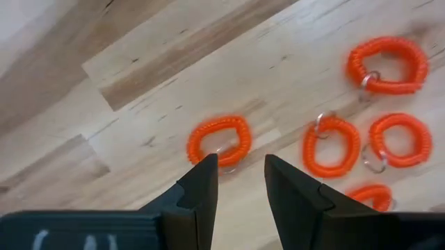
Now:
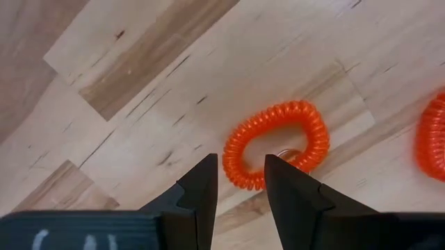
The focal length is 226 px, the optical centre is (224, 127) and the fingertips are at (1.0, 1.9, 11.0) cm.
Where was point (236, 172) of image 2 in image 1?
[193, 155]
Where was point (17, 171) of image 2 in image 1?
[39, 138]
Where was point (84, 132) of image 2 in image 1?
[96, 117]
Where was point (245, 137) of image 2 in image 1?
[202, 134]
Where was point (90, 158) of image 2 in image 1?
[97, 134]
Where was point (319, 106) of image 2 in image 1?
[248, 121]
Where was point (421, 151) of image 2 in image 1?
[304, 158]
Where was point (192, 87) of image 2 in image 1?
[174, 99]
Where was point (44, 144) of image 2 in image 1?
[65, 121]
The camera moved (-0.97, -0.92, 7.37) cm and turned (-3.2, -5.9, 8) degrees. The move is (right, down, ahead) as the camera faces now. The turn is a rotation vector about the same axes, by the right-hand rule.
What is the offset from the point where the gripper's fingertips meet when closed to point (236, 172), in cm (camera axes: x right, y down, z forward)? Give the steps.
In image 1: (193, 155)
Lens distortion: small
With the camera's turn undone = (193, 155) rotated by (3.2, 5.9, -8) degrees = (220, 144)
Shift in y = 144 − 172 = -28 px
Pixels from centre = 144 − 127 = 17 px
Depth = (focal length × move down − pixels from centre × move ahead) / shift = (226 × (-0.92) − 17 × 7.37) / (-28) = (-207.92 − 125.29) / (-28) = -333.21 / (-28) = 11.9 cm
Right of the camera = (x − centre x) × depth / focal length = (236 − 224) × 11.9 / 226 = 0.6 cm
Down from the camera = (y − centre y) × depth / focal length = (172 − 127) × 11.9 / 226 = 2.4 cm
Offset = (right, down, depth) − fingertips = (0.6, 2.4, 11.9) − (1.0, 1.9, 11.0) = (-0.4, 0.5, 0.9) cm
Would closing now pinch that exact spot? maybe
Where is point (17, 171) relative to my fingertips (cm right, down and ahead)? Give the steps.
In image 1: (39, 138)
Lens distortion: small
With the camera's turn undone = (39, 138) rotated by (3.2, 5.9, -8) degrees = (78, 147)
Shift in x = 78 − 17 = 61 px
Pixels from centre = 78 − 224 = -146 px
Depth = (focal length × move right − pixels from centre × move ahead) / shift = (226 × (-0.97) − (-146) × 7.37) / 61 = (-219.22 − (-1076.02)) / 61 = 856.8 / 61 = 14.0 cm
Right of the camera ≈ -13.0 cm
Down from the camera ≈ 2.8 cm
Offset = (right, down, depth) − fingertips = (-13.0, 2.8, 14.0) − (1.0, 1.9, 11.0) = (-14.0, 0.9, 3.0) cm
Would closing now pinch that exact spot? no
